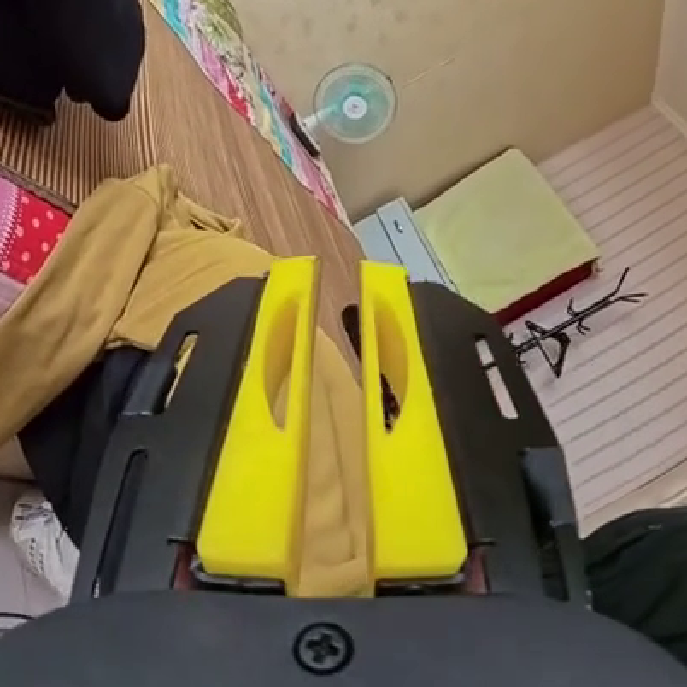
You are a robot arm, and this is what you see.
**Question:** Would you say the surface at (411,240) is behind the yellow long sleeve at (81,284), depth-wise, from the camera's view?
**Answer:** Yep.

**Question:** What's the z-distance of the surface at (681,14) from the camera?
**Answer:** 2.22 m.

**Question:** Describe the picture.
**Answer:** A black gripper with yellow fingers is over a mustard-coloured garment on a striped brown surface, with a fan, a green-topped object and a black stand in the room beyond.

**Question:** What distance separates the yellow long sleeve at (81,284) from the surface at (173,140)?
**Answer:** 0.44 m.

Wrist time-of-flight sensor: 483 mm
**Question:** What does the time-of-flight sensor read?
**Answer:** 483 mm

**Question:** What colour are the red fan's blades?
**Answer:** The fan isn't red; its blades are teal.

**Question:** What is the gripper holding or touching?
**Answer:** Apparently nothing; mustard fabric is visible between its fingers.

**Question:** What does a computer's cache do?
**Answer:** It keeps frequently used data close at hand so it can be accessed faster.

